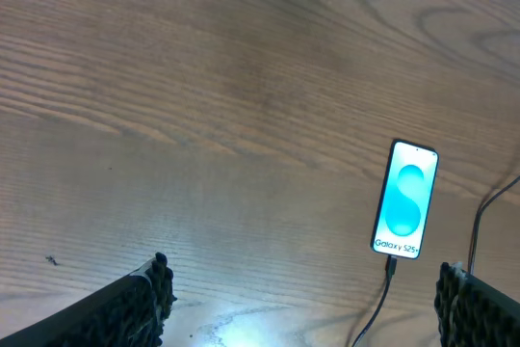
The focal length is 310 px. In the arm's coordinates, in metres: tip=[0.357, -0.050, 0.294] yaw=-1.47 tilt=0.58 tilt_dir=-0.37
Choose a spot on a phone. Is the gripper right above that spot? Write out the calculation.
Phone: at (397, 237)
Where the gripper would land: (234, 213)
Error right in the image ≈ 0.222 m
Error up in the image ≈ -0.033 m
Image right, in the arm's axes = (cos(yaw), sin(yaw)) = (cos(-1.47), sin(-1.47)) = (0.101, -0.995)
Image up, in the arm's axes = (-sin(yaw), cos(yaw)) = (0.995, 0.101)
Move = error right · image right + error up · image up = 0.222 · (0.101, -0.995) + (-0.033) · (0.995, 0.101) = (-0.010, -0.224) m
Target = tip + move = (0.357, -0.050) + (-0.010, -0.224) = (0.347, -0.274) m
Length of the move = √((-0.010)² + (-0.224)²) = 0.224 m
Lined up (within 0.02 m)? 0.224 ≥ 0.02, so no
